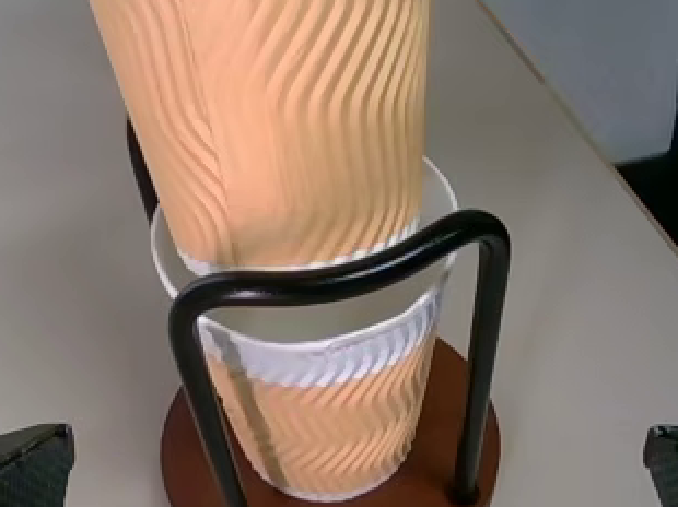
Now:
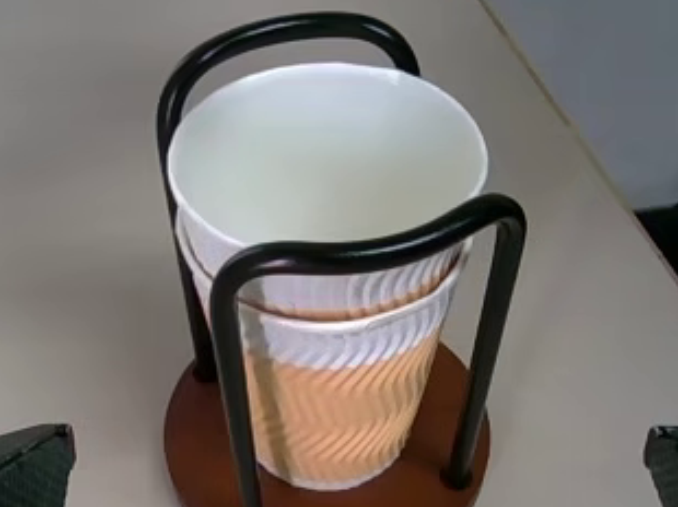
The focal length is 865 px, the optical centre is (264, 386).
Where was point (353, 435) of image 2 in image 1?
[350, 448]
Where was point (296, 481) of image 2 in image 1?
[295, 494]
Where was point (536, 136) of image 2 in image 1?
[515, 101]
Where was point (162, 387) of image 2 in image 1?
[152, 405]
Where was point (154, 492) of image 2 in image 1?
out of view
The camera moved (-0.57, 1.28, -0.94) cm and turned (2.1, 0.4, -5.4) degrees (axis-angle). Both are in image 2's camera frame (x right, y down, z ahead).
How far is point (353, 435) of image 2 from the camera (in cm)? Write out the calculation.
Same point in image 1: (350, 448)
Lens distortion: small
Without the rotation = (350, 448) rotated by (-2.1, -0.4, 5.4) degrees = (336, 487)
Shift in y = 487 - 435 = 52 px
Pixels from centre = 487 - 386 = 101 px
Depth = (focal length * move down - pixels from centre * move ahead) / shift = (865 * 1.28 - 101 * (-0.94)) / 52 = (1107.2 - (-94.94)) / 52 = 1202.14 / 52 = 23.1 cm
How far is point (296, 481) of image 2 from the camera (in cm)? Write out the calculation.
Same point in image 1: (295, 494)
Lens distortion: small
Without the rotation = (295, 494) rotated by (-2.1, -0.4, 5.4) degrees = (277, 528)
Shift in y = 528 - 481 = 47 px
Pixels from centre = 528 - 386 = 142 px
Depth = (focal length * move down - pixels from centre * move ahead) / shift = (865 * 1.28 - 142 * (-0.94)) / 47 = (1107.2 - (-133.48)) / 47 = 1240.68 / 47 = 26.4 cm
